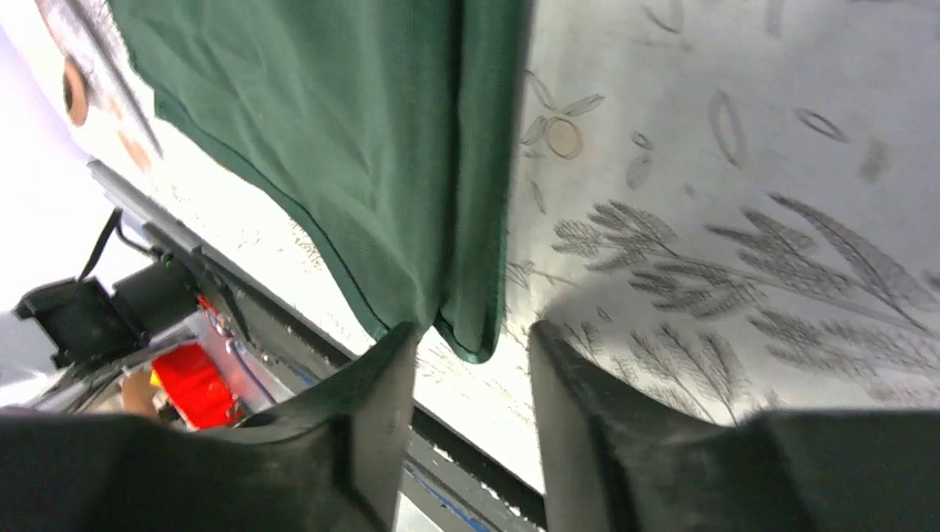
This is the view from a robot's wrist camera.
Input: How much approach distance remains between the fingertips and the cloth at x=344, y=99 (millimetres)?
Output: Approximately 54 mm.
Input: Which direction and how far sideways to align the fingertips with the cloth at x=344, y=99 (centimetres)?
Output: 4.0 cm to the left to line up with the cloth at x=344, y=99.
